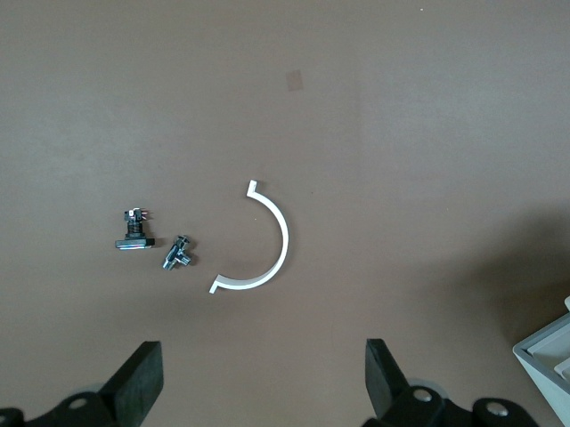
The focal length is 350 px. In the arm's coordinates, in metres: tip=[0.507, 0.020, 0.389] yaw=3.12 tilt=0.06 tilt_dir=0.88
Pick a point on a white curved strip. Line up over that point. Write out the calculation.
White curved strip: pixel (223, 282)
Where the gripper would land: (291, 221)
Error right in the image ≈ -0.113 m
Error up in the image ≈ -0.095 m
Image right, in the arm's axes = (cos(yaw), sin(yaw)) = (cos(3.12), sin(3.12)) = (-1.000, 0.022)
Image up, in the arm's axes = (-sin(yaw), cos(yaw)) = (-0.022, -1.000)
Move = error right × image right + error up × image up = -0.113 × (-1.000, 0.022) + (-0.095) × (-0.022, -1.000) = (0.115, 0.093) m
New position = tip + move = (0.507, 0.020) + (0.115, 0.093) = (0.622, 0.113) m
Length of the move = √(0.115² + 0.093²) = 0.148 m
Lined up to begin with (within 0.02 m)? 0.148 ≥ 0.02, so no
